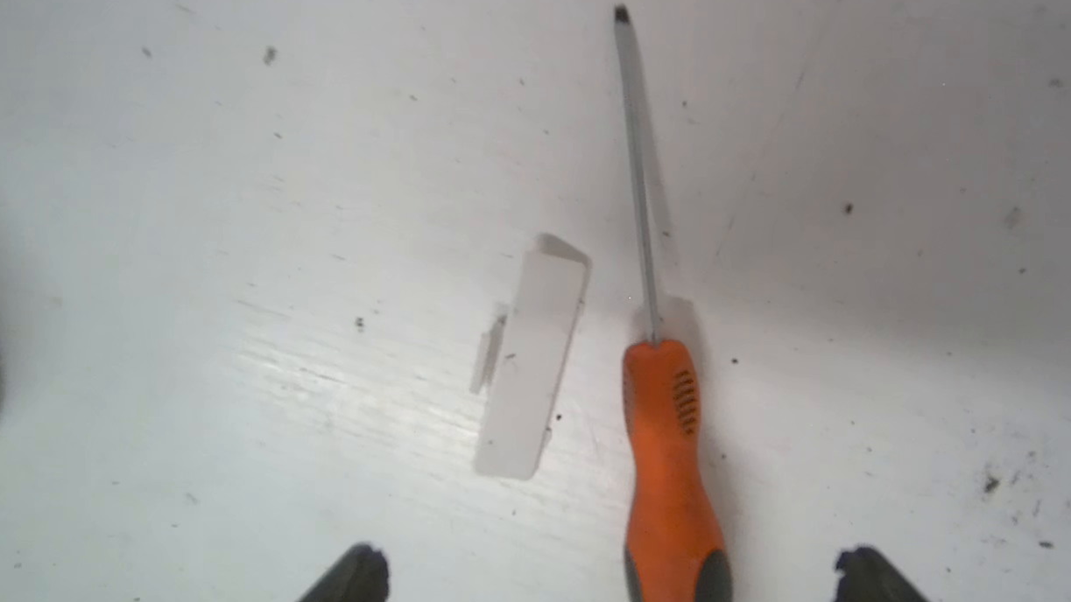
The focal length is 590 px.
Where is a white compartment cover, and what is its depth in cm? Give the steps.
Position in the image: (533, 359)
Endpoints: (492, 476), (555, 236)
Size in the image = √((555 − 492)² + (476 − 236)²) = 248 px
Physical size ≈ 6.4 cm
Distance = focal length × physical size / size in the image = 590 × 6.4 / 248 = 15.2 cm
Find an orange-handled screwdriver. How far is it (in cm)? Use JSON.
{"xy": [674, 514], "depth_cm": 13.6}
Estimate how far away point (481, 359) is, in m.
0.155
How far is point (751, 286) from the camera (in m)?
0.148
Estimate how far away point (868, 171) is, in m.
0.142
